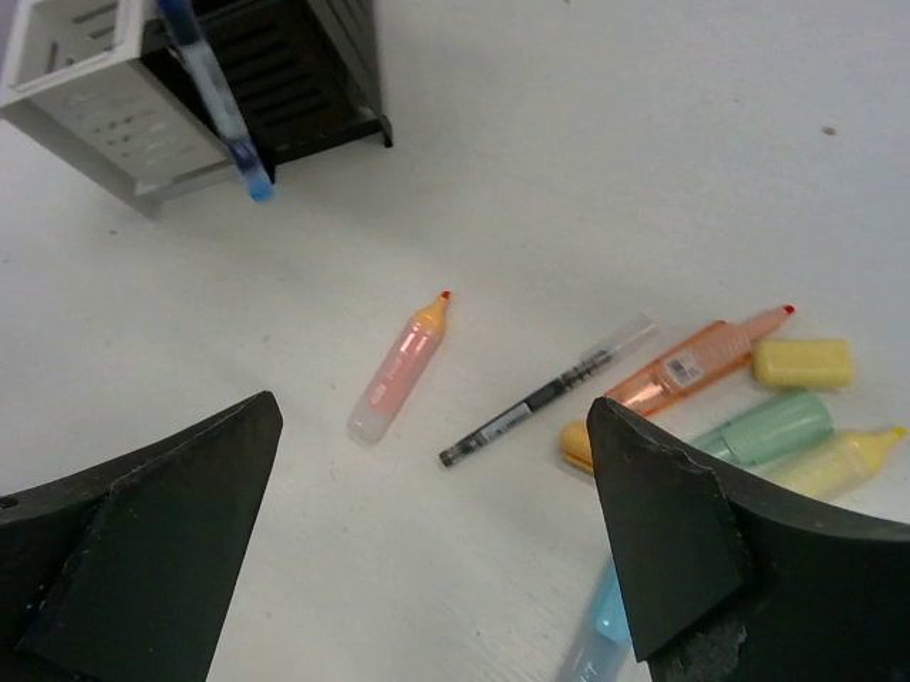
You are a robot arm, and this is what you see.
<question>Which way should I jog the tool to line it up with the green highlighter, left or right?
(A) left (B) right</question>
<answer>(B)</answer>
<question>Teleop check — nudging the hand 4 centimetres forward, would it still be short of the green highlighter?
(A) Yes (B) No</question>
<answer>(A)</answer>
